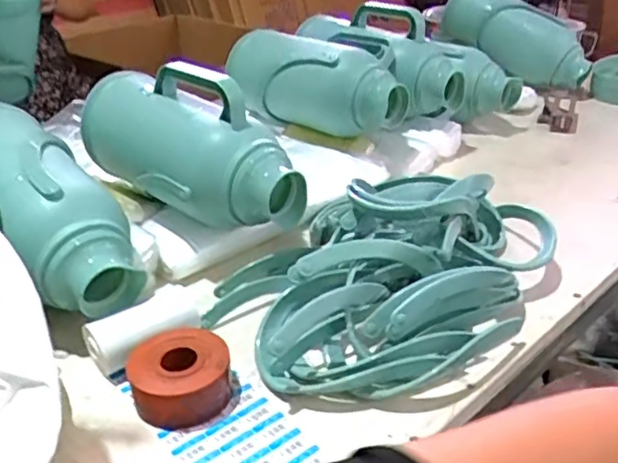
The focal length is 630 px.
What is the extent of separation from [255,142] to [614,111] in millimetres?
917

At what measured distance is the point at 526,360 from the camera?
696 mm

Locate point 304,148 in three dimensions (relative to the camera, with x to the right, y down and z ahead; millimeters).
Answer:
(-7, -139, 1053)

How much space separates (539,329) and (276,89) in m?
0.64

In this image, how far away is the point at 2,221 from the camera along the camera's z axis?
2.255ft

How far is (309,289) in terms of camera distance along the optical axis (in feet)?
2.40

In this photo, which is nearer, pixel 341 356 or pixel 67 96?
pixel 341 356

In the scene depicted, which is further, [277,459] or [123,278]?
[123,278]

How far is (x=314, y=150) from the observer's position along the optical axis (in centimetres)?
104.8

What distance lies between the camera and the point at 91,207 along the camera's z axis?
69.9 cm

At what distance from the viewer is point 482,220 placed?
90.5cm

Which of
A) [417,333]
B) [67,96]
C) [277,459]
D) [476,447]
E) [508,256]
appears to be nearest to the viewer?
[476,447]

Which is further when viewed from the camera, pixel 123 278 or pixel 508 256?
pixel 508 256

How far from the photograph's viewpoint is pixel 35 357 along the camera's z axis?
43.0 cm

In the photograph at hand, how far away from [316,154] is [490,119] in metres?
0.41

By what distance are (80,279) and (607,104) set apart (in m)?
1.14

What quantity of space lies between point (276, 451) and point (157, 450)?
0.362 ft

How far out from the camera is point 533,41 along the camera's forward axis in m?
1.32

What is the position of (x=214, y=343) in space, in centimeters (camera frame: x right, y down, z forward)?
(-9.6, 11.4, 63.8)

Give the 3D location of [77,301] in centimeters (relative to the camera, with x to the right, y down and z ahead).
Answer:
(-24.5, 7.5, 66.7)

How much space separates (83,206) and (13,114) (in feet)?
0.76

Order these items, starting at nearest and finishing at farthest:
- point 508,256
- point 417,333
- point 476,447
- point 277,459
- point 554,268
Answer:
point 476,447, point 277,459, point 417,333, point 554,268, point 508,256

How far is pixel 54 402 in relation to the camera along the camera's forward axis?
1.315 feet
